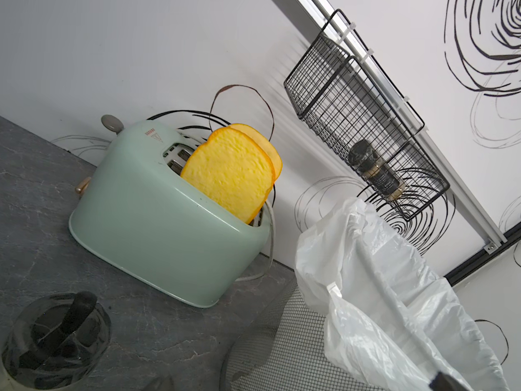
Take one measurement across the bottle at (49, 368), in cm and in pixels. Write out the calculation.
Physical size ≈ 5.9 cm
Edges: (7, 338), (77, 388)
Size in the image = √((77 − 7)² + (388 − 338)²) = 86 px
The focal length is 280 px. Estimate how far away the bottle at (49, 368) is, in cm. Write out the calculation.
Depth = focal length × physical size ÷ size in the image = 280 × 5.9 ÷ 86 = 19.2 cm
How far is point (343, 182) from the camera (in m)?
0.643
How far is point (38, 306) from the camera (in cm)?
20.6
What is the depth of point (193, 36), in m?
0.433
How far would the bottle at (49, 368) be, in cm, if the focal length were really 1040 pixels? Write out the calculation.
Depth = focal length × physical size ÷ size in the image = 1040 × 5.9 ÷ 86 = 71.3 cm
